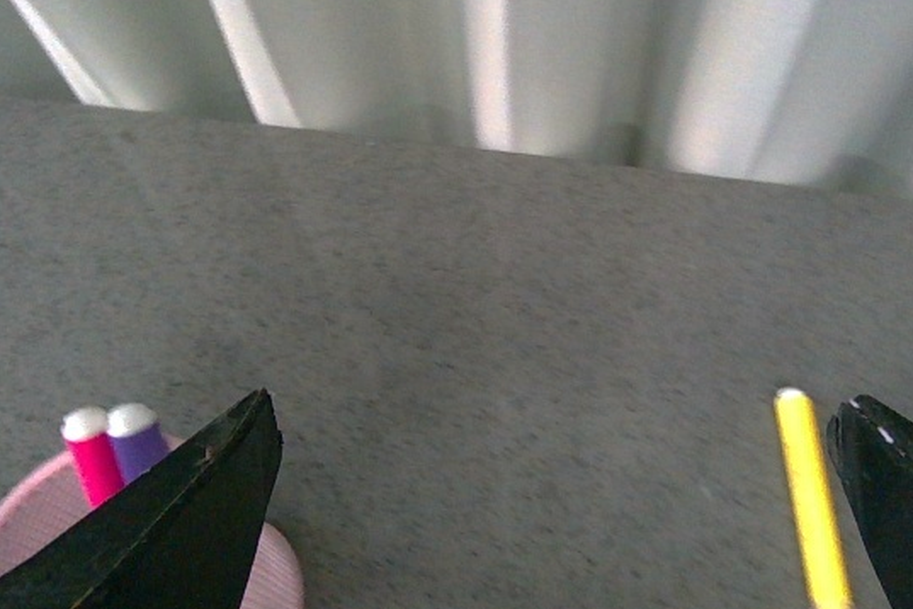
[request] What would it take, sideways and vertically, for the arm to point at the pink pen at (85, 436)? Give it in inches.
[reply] 5.8 inches left, 3.8 inches down
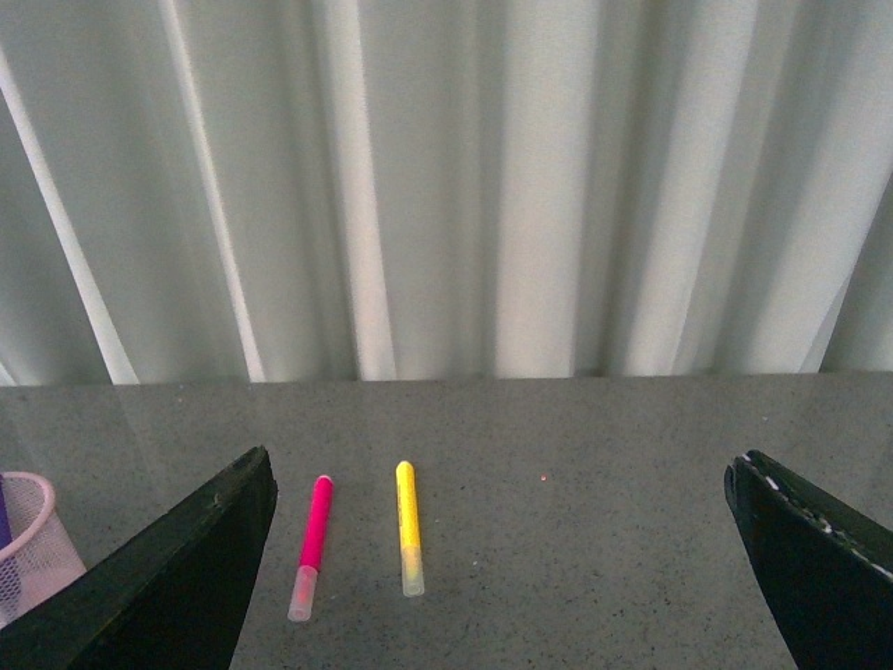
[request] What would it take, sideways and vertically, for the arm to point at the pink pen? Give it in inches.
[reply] 4.5 inches left, 11.1 inches down
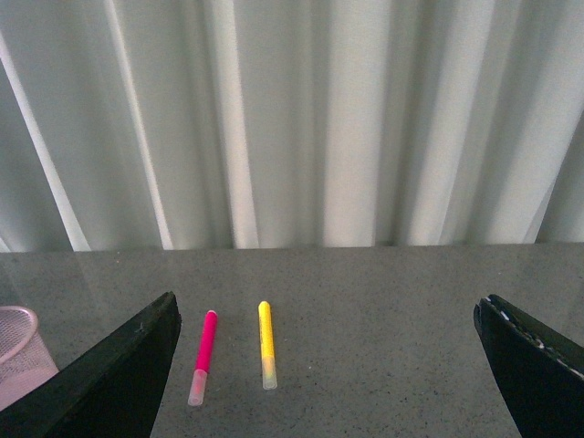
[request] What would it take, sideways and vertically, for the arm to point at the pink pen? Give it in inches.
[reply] 4.5 inches left, 11.1 inches down
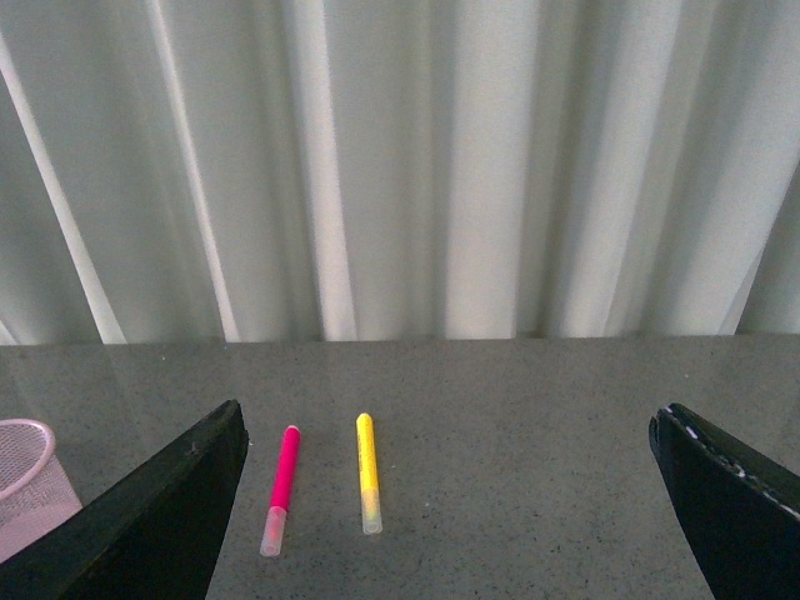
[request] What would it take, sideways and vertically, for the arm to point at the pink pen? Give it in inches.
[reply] 4.4 inches left, 11.2 inches down
